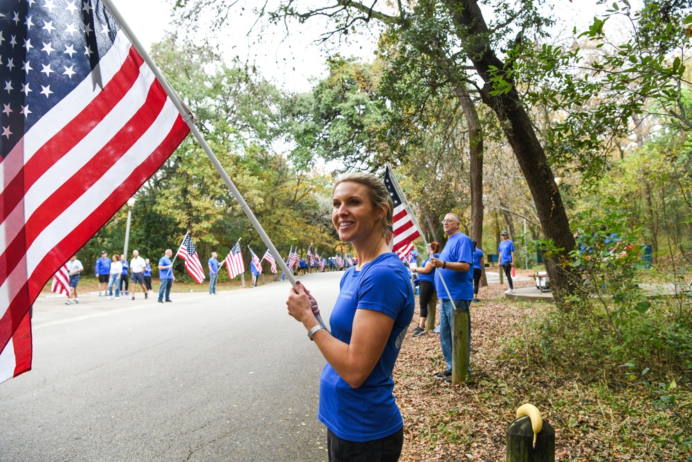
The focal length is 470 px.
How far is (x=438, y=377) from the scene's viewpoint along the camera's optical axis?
6023 mm

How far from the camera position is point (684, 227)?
23078 mm

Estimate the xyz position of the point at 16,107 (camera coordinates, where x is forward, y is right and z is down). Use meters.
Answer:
(2.17, -1.52, -0.57)

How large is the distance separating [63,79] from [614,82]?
4260 millimetres

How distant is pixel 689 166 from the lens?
8.32m

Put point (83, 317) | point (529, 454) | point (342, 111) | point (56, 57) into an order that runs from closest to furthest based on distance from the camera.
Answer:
point (529, 454) < point (56, 57) < point (83, 317) < point (342, 111)

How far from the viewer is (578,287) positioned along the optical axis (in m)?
5.80

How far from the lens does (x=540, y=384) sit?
17.0 feet

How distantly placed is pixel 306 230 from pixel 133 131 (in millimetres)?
45957

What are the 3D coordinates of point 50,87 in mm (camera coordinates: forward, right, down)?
(2285, -1431, -694)

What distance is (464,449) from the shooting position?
4031mm

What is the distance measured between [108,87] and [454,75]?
21.4 ft

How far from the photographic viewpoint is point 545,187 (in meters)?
8.05

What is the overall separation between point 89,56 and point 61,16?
21 centimetres

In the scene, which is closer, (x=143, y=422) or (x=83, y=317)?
(x=143, y=422)

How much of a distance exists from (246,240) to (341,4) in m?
32.8

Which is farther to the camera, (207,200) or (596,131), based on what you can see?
(207,200)

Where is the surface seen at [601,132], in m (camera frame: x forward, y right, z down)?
(5.33, 2.89, -1.11)

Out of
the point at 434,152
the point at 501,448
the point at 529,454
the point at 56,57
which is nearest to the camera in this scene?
the point at 529,454

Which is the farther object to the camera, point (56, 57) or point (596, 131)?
point (596, 131)

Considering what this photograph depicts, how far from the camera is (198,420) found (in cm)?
496

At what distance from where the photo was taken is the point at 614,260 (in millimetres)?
5027

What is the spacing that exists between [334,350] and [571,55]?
158 inches
